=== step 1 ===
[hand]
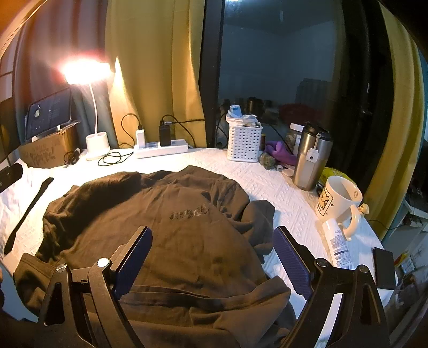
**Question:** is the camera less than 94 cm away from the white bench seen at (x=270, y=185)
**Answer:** yes

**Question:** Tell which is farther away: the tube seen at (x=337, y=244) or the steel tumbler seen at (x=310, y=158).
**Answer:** the steel tumbler

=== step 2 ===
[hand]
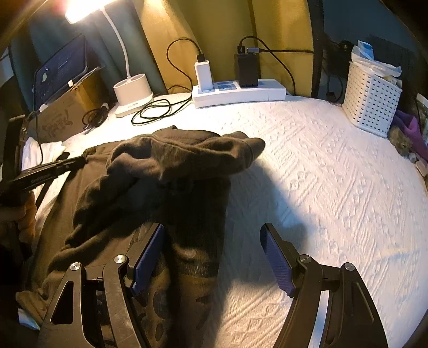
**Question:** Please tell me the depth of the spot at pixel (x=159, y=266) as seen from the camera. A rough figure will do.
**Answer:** 10 cm

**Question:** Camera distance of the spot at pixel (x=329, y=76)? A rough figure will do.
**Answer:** 22 cm

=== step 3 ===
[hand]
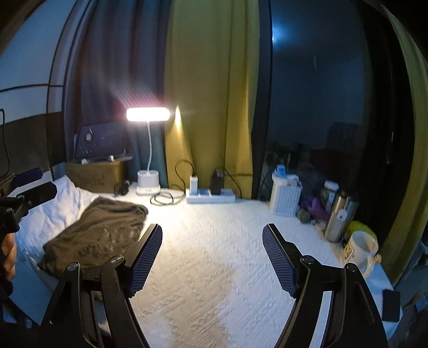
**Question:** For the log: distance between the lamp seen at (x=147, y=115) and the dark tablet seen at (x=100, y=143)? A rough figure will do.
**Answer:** 26 cm

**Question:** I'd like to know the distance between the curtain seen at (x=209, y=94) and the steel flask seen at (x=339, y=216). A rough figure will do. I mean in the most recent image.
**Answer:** 56 cm

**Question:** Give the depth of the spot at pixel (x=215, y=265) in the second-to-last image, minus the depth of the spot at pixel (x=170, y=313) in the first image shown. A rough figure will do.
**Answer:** -5 cm

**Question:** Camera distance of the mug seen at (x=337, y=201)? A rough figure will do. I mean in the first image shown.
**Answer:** 25 cm

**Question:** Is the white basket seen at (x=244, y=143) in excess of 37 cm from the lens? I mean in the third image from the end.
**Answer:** yes

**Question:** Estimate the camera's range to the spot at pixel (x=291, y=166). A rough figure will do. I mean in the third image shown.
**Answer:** 61 cm

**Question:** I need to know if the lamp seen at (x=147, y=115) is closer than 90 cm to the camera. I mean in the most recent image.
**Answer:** yes

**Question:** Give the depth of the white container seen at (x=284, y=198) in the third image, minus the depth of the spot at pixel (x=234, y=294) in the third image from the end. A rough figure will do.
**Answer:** 34 cm

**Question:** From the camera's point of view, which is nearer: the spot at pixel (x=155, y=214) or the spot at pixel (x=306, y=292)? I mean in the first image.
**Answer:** the spot at pixel (x=306, y=292)

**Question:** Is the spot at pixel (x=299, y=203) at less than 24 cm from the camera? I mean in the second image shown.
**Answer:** yes

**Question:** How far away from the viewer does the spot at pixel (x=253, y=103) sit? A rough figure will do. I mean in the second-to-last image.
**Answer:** 28 cm

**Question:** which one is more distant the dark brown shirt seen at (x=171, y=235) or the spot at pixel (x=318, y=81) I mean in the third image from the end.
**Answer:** the spot at pixel (x=318, y=81)

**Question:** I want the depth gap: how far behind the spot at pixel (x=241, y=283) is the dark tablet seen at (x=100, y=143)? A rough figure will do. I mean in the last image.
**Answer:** 27 cm

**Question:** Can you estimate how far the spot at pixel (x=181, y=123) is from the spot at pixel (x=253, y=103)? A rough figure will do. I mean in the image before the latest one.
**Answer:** 14 cm

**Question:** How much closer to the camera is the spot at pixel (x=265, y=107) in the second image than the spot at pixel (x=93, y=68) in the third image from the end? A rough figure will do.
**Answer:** 4 cm

